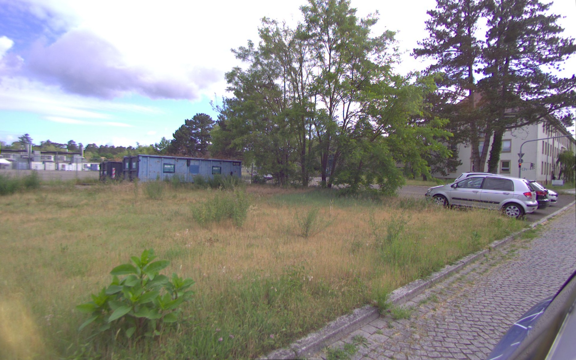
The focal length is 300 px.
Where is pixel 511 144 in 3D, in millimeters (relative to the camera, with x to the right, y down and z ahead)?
(38704, -5199, 50691)

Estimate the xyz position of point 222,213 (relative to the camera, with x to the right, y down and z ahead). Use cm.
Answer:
(-179, 103, 864)

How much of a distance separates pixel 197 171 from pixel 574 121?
31.3 meters

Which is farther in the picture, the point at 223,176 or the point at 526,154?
the point at 526,154

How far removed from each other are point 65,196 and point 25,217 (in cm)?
385

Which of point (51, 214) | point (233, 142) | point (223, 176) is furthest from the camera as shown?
point (223, 176)

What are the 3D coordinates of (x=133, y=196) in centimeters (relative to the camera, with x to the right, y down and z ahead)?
(-598, 77, 1180)

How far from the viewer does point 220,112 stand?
19173 mm

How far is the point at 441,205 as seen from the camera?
1099 cm

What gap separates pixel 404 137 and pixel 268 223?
8108 millimetres

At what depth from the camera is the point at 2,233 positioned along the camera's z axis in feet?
20.3

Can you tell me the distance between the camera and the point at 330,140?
569 inches

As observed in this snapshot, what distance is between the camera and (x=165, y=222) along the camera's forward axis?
7823 mm

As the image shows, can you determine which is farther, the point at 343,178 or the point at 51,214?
the point at 343,178

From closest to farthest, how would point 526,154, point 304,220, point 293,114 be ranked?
point 304,220 → point 293,114 → point 526,154

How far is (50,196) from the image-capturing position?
1102 cm

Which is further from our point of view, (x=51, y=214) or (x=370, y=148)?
(x=370, y=148)

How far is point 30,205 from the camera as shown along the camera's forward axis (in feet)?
31.4

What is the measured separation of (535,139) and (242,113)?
176 ft

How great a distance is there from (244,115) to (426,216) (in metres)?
9.83

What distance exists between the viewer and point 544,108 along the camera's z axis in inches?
973

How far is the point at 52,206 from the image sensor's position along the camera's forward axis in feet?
31.8

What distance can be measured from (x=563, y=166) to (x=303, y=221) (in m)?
85.5
